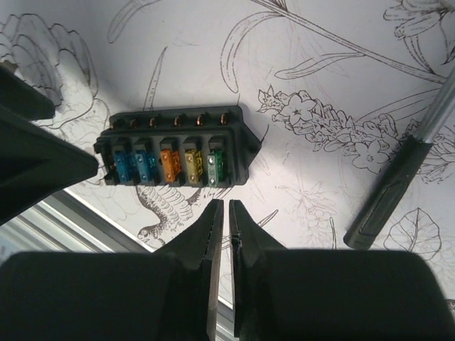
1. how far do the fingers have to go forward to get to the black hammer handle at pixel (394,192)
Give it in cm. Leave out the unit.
1.2
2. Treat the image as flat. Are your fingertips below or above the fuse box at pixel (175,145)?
below
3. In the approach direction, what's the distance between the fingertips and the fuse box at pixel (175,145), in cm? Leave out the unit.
3.5
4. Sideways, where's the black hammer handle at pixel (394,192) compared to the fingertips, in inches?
4.0 to the right
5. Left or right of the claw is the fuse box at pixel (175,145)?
left
